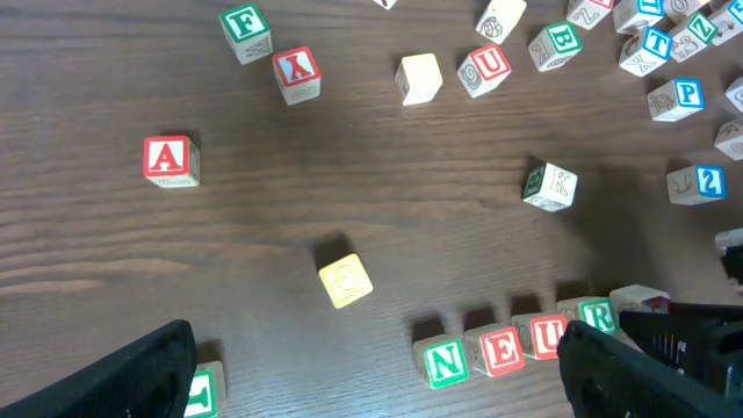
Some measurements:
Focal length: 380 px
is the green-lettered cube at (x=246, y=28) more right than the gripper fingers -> no
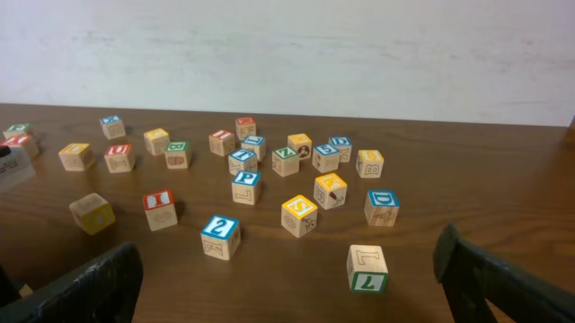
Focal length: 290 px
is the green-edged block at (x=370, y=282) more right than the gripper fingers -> yes
